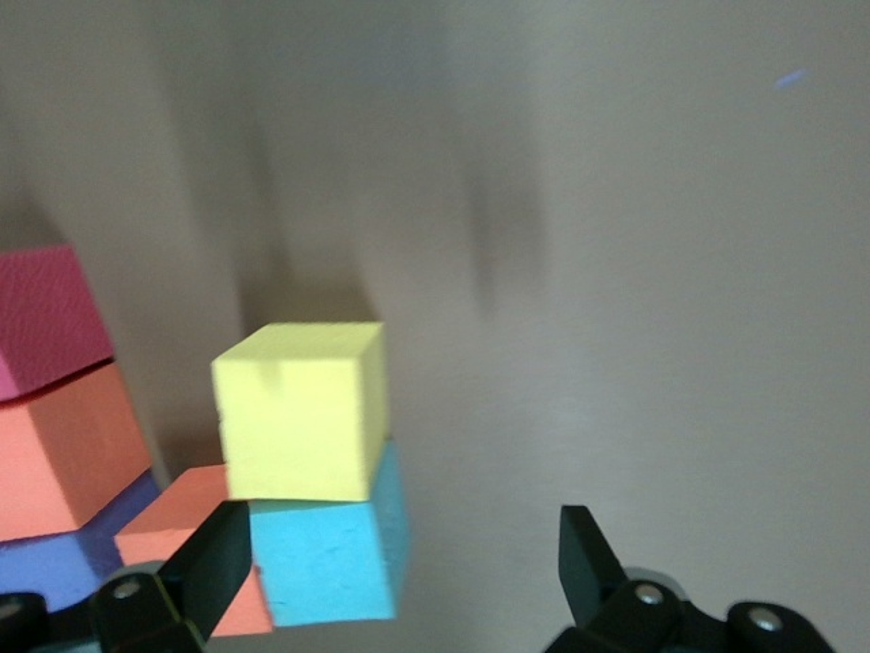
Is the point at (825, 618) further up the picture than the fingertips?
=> Nope.
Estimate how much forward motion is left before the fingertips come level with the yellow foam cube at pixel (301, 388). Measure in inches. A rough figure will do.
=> The yellow foam cube at pixel (301, 388): 2 inches.
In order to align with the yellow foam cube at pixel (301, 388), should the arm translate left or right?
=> Left, that's it.
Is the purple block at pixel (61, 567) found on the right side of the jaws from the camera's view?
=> Nope.
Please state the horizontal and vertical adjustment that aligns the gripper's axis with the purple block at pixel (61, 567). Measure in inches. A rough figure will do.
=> Shift 6 inches left and 2 inches down.
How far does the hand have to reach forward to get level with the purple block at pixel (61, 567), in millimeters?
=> Roughly 71 millimeters.
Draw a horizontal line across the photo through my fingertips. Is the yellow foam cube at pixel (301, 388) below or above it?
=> In the photo, the yellow foam cube at pixel (301, 388) is above the fingertips.
